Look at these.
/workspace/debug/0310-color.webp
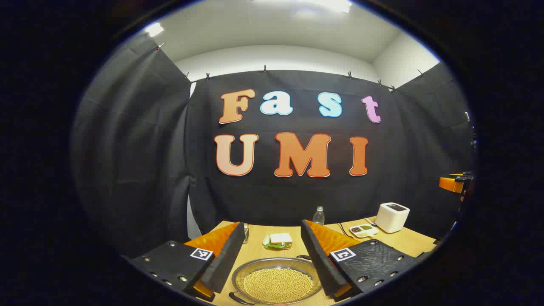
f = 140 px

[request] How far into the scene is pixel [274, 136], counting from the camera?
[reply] The camera is 88.3 centimetres from pixel [274, 136].
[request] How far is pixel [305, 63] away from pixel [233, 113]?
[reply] Best guess: 85.4 centimetres.
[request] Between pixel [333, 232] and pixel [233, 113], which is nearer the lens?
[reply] Looks like pixel [333, 232].
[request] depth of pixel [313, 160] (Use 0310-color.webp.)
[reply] I'd estimate 83.8 centimetres.
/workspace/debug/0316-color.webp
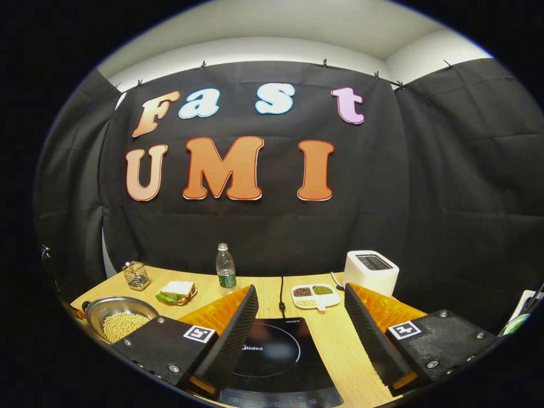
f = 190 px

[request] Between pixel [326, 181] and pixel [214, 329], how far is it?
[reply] I'd say 79.1 centimetres.
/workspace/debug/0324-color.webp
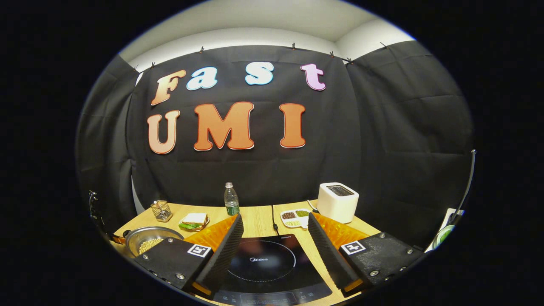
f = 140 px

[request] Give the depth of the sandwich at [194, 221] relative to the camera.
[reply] It's roughly 47.6 centimetres from the lens.
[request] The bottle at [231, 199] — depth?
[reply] Close to 53.4 centimetres.
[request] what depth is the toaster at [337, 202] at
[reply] Approximately 44.6 centimetres.
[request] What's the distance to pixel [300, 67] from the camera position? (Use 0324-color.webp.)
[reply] The depth is 76.5 centimetres.
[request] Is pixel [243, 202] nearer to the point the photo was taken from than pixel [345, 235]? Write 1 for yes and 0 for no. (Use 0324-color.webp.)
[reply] 0
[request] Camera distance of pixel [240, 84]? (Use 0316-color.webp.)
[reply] The camera is 74.1 centimetres from pixel [240, 84].
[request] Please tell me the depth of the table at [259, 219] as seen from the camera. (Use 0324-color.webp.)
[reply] Around 60.1 centimetres.
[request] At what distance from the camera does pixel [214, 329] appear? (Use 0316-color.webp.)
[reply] Its depth is about 7.5 centimetres.
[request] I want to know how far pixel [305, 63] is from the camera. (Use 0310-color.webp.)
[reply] Depth: 94.7 centimetres.
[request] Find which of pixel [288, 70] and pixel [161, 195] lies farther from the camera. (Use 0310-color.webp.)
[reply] Pixel [288, 70], I'd say.
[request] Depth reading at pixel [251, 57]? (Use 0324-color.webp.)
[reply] 70.8 centimetres.
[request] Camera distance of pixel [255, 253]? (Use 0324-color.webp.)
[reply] The camera is 30.6 centimetres from pixel [255, 253].
